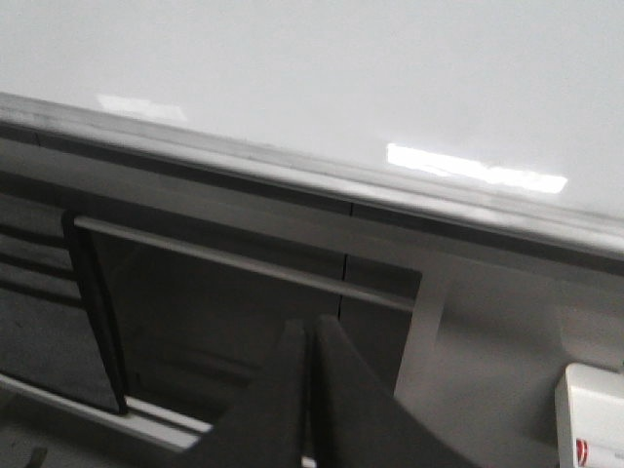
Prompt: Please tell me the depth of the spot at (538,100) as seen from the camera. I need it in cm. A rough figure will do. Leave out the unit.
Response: 25

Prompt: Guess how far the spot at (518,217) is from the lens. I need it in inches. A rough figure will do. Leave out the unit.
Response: 10

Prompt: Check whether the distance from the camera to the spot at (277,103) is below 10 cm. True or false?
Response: false

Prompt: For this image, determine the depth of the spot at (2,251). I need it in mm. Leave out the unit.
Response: 465

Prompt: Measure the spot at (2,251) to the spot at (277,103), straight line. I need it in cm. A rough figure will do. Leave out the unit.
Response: 35

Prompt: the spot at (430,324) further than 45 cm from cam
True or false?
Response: false

